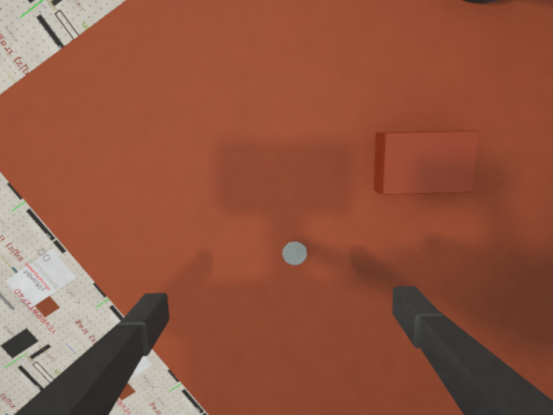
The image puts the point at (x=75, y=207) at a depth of 29 centimetres.
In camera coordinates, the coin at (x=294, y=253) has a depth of 30 centimetres.
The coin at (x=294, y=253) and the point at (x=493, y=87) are 21 centimetres apart.
